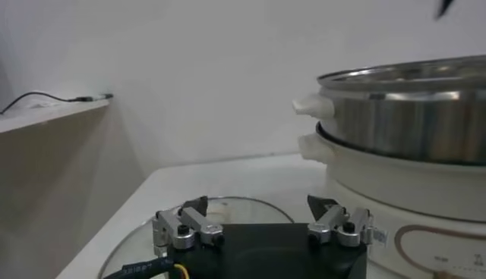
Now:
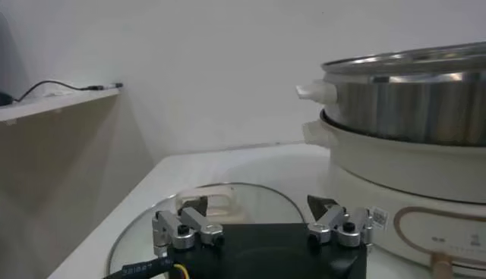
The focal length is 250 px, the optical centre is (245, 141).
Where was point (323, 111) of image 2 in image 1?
[319, 124]
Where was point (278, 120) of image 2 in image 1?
[271, 130]
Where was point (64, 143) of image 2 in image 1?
[51, 156]
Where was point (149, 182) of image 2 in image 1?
[140, 196]
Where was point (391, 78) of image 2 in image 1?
[388, 95]
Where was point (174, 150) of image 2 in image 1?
[165, 162]
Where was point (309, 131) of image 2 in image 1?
[305, 145]
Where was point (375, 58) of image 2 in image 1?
[370, 71]
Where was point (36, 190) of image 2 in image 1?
[18, 205]
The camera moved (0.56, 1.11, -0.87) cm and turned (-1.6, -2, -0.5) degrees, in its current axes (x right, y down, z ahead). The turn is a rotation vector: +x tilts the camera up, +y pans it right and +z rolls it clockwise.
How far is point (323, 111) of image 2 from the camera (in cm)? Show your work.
Match in image 1: (319, 124)
Lens distortion: small
With the camera's turn undone = (319, 124) rotated by (1.6, 2, 0.5) degrees = (329, 117)
Disparity in x = 329 - 323 = 6 px, too small to triangulate
Depth ≈ 36.7 cm
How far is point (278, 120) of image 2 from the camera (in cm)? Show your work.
Match in image 1: (271, 130)
Lens distortion: small
With the camera's turn undone = (271, 130) rotated by (1.6, 2, 0.5) degrees = (280, 123)
Disparity in y = 123 - 120 = 3 px, too small to triangulate
Depth ≈ 68.4 cm
